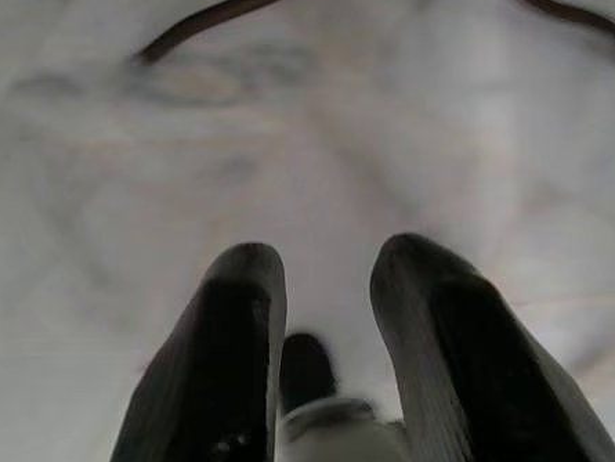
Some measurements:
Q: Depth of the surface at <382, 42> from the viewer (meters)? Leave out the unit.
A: 0.776
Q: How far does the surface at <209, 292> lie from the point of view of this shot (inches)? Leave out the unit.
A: 2.8
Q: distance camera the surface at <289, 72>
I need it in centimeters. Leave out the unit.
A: 75.2
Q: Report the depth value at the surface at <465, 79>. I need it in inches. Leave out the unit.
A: 30.7
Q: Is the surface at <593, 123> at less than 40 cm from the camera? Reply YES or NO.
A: NO
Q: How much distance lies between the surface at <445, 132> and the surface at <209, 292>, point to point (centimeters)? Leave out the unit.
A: 73.1
